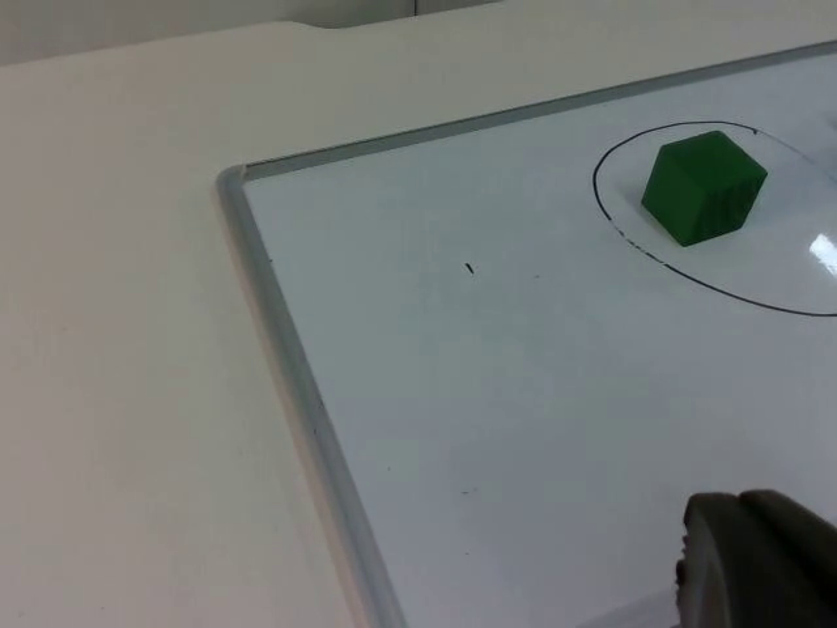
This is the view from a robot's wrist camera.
Test: the green cube width greater than 10 cm?
no
The green cube located at (704, 183) and the whiteboard located at (525, 373): distance (centimetres)? Roughly is fine.
around 17 cm
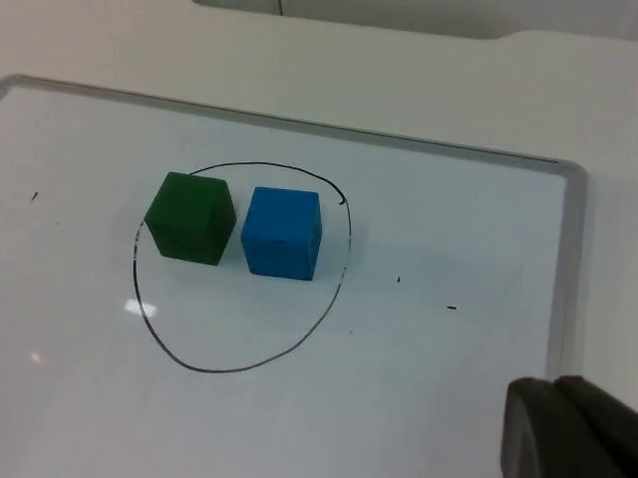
Test: the blue cube located at (282, 226) width greater than 4 cm?
yes
The green cube located at (191, 218) and the whiteboard located at (453, 308): distance (centimetres)? Roughly is fine.
around 20 cm
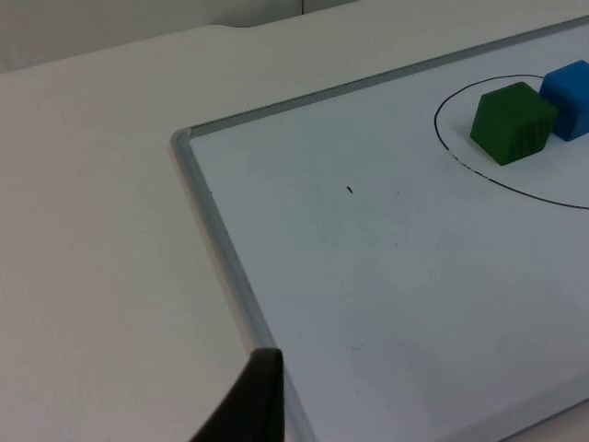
The blue cube located at (565, 87) and the whiteboard located at (411, 269): distance (centimetres)? Roughly is fine.
around 24 cm
